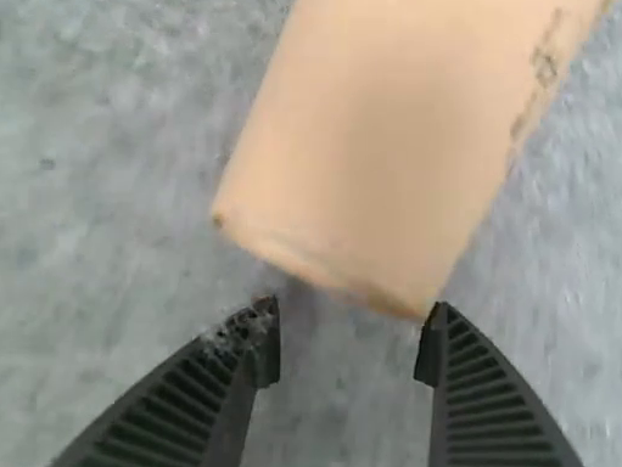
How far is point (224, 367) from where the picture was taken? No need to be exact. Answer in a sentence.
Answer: The distance between the lens and point (224, 367) is 10 cm.
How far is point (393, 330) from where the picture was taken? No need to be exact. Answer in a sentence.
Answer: The distance between the lens and point (393, 330) is 16 cm.
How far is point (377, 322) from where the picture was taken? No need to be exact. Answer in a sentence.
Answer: The distance between the lens and point (377, 322) is 16 cm.
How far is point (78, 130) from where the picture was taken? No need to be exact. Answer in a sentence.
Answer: The distance between the lens and point (78, 130) is 14 cm.
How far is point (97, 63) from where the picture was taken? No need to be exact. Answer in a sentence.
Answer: The distance between the lens and point (97, 63) is 14 cm.
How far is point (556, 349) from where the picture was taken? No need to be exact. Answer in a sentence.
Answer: The distance between the lens and point (556, 349) is 19 cm.
